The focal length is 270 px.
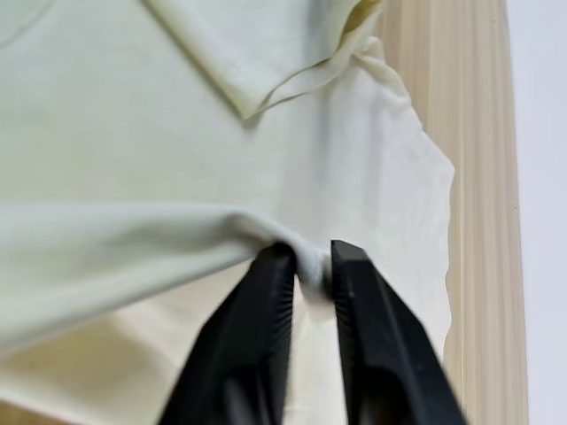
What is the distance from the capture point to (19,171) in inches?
3.66

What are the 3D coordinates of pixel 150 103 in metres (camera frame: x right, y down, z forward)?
(-0.060, -0.053, 0.116)

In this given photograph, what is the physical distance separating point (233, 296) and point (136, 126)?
3.49 inches

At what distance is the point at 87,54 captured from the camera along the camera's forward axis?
105 millimetres

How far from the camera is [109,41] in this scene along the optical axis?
0.355ft

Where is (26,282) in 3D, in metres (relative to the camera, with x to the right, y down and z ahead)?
(-0.089, 0.018, 0.090)

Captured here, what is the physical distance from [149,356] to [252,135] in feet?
0.39

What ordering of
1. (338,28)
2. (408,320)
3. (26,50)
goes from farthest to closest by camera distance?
1. (338,28)
2. (26,50)
3. (408,320)

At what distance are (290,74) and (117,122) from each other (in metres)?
0.11

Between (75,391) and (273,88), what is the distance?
0.564 feet

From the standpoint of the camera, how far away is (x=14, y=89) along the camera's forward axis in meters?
0.09

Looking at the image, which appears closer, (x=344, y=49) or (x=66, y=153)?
(x=66, y=153)

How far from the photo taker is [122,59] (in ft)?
0.36

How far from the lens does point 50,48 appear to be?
0.10 m

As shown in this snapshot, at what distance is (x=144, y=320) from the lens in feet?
0.35

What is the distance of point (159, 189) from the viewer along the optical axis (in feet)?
0.36

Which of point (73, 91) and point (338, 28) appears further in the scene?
point (338, 28)

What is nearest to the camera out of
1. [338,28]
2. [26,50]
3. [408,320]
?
[408,320]

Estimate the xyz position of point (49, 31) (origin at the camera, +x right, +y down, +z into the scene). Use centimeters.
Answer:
(-8.9, -7.3, 9.7)

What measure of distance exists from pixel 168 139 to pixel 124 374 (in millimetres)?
98

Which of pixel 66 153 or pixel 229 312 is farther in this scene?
pixel 66 153

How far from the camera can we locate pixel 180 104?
0.12 metres
